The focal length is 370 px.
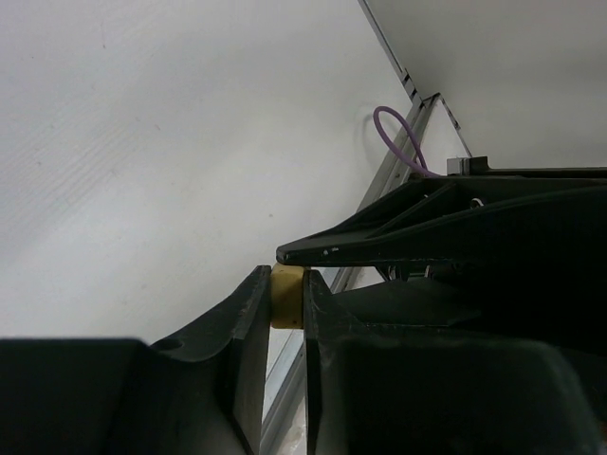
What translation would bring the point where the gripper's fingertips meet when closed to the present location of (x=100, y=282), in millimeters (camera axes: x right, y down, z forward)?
(-131, 16, 103)

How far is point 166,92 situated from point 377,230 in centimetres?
24.2

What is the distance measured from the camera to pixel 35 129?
0.237 meters

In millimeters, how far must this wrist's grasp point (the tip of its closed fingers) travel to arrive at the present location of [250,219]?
207

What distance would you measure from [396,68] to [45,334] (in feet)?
2.022

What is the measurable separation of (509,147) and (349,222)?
28.30 inches

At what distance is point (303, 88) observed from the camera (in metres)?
0.426

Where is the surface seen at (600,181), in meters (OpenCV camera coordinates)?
(0.094, -0.016, 0.114)

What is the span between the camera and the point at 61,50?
0.253m

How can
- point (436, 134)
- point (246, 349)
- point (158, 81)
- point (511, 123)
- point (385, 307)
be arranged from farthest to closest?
point (511, 123), point (436, 134), point (158, 81), point (385, 307), point (246, 349)

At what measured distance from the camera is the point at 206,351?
69 millimetres

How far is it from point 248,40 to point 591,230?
363mm

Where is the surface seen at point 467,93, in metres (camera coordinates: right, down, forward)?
(0.316, -0.265, 0.695)

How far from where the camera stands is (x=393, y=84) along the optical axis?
58.1cm

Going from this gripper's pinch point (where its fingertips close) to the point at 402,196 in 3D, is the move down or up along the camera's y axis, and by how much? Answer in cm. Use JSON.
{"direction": "up", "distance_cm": 3.4}

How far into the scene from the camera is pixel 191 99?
1.051 ft

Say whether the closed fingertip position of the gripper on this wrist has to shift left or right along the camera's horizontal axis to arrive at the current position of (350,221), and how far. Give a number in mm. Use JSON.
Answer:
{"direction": "right", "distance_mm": 28}

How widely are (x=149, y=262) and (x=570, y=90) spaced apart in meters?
0.712

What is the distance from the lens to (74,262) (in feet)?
0.797

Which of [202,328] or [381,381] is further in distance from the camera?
[202,328]

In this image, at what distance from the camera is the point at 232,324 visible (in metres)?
0.088

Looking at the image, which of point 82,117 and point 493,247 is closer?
point 493,247

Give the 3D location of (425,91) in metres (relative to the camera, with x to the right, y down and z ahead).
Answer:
(0.248, -0.280, 0.727)

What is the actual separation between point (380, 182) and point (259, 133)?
0.212 metres

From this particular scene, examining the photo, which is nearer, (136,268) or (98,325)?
(98,325)

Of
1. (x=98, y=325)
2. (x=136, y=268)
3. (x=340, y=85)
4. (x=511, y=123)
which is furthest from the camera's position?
(x=511, y=123)

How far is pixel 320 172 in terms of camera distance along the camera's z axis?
0.429 meters
